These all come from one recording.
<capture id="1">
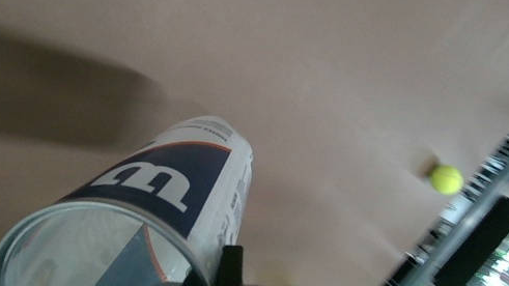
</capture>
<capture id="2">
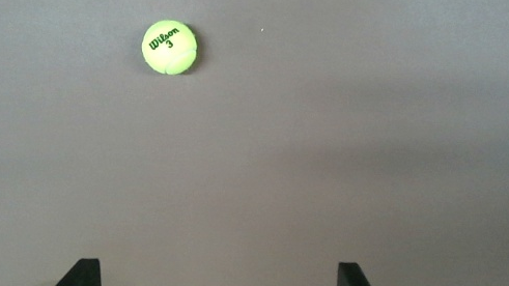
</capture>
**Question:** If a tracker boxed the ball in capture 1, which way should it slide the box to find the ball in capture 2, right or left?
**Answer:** left

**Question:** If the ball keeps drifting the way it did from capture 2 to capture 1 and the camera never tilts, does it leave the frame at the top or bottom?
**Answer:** bottom

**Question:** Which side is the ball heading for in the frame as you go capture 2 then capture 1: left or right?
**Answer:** right

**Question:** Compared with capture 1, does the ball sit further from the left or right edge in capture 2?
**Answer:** right

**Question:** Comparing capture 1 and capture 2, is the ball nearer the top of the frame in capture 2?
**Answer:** yes

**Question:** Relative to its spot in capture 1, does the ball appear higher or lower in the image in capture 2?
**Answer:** higher

